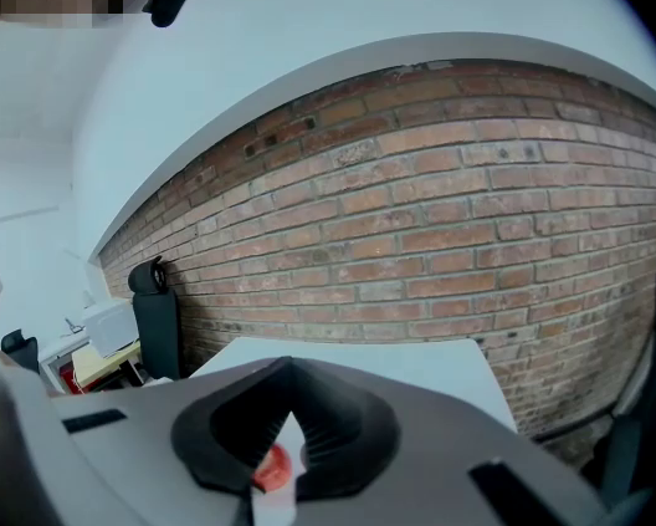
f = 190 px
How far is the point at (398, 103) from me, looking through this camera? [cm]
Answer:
I'd say 35.2 centimeters.
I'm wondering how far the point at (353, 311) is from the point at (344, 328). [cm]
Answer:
I get 6.4 centimeters.
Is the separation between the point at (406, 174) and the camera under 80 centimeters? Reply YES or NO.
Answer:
YES.
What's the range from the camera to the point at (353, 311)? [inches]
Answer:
It's 20.0 inches away.
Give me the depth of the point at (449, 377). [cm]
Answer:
Around 33.5 centimeters.
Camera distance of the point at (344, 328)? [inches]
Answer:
That's 20.7 inches.
